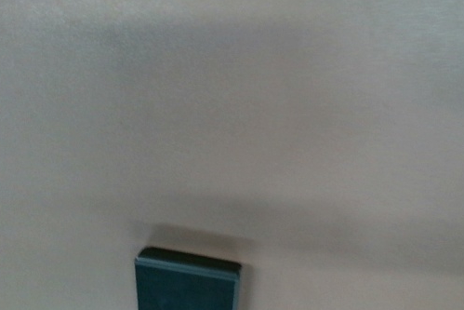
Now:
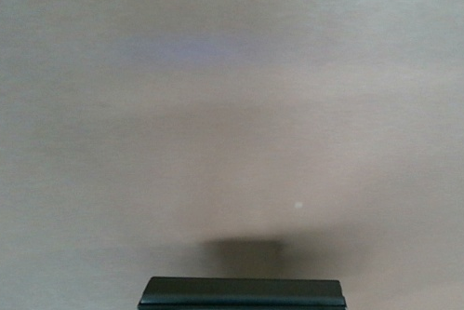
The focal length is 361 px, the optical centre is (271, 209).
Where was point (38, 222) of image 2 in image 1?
[448, 281]
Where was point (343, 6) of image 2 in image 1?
out of view
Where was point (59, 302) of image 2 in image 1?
out of view
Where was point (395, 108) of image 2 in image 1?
out of view
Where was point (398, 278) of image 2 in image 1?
out of view
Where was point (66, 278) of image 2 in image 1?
out of view
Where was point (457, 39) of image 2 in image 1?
out of view
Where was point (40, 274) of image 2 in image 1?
out of view
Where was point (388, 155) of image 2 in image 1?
out of view
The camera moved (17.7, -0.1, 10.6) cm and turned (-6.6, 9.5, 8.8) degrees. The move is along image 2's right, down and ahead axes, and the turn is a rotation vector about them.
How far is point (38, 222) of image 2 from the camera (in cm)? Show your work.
Same point in image 1: (448, 281)
Lens distortion: small
Corrected for the turn = (448, 281) rotated by (6.6, -9.5, -8.8) degrees = (382, 214)
Parallax in x = 382 - 38 = 344 px
Pixels from centre = 382 - 271 = 111 px
Depth = (focal length · move right - pixels from centre · move ahead) / parallax = (361 · 17.7 - 111 · 10.6) / 344 = (6389.7 - 1176.6) / 344 = 5213.1 / 344 = 15.2 cm
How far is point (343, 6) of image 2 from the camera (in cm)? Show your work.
Same point in image 1: out of view, so can't triangulate
Estimated depth ≈ 11.6 cm
